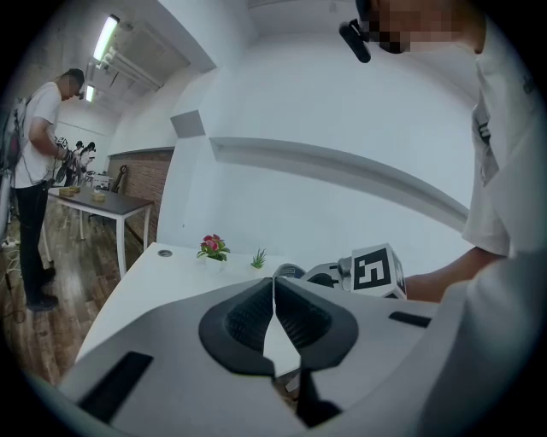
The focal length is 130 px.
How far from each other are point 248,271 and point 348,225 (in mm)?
660

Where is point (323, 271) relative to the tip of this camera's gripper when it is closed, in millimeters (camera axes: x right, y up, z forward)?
(85, -49, 113)

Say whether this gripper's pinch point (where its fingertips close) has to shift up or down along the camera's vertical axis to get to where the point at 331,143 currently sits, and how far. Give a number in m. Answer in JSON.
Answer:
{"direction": "up", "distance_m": 0.470}

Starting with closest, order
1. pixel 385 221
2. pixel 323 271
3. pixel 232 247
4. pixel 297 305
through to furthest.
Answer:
pixel 297 305 → pixel 323 271 → pixel 385 221 → pixel 232 247

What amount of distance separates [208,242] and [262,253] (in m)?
0.230

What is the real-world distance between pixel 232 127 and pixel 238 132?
0.293 feet

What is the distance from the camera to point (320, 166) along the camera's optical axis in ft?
2.636

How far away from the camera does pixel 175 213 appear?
2.973 ft

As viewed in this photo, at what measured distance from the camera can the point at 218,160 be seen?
1.011 metres

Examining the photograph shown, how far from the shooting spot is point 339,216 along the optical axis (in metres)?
0.778

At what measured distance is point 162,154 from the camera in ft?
4.231

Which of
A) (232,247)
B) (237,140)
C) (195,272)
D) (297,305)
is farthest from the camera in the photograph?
(232,247)

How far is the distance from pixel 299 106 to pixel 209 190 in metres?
0.939

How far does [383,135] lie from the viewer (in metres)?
0.546

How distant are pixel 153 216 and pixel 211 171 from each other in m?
1.190

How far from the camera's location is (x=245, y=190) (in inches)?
37.20

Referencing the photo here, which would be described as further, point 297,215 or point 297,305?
point 297,215

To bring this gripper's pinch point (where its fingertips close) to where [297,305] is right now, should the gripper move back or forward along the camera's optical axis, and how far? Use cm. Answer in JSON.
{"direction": "back", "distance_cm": 3.7}

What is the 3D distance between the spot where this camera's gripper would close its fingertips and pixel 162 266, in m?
0.517

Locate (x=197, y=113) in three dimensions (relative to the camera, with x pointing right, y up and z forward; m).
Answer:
(-0.559, 0.754, 0.705)

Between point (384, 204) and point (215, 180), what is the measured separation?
127.8cm

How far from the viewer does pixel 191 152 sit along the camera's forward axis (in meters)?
0.868

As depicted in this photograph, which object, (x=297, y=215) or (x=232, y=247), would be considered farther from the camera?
(x=232, y=247)

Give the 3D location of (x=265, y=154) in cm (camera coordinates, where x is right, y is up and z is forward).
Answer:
(-6.5, 47.1, 90.0)

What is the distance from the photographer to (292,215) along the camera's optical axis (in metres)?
0.858

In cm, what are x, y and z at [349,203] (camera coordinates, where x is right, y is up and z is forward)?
(48.8, 8.9, 76.0)
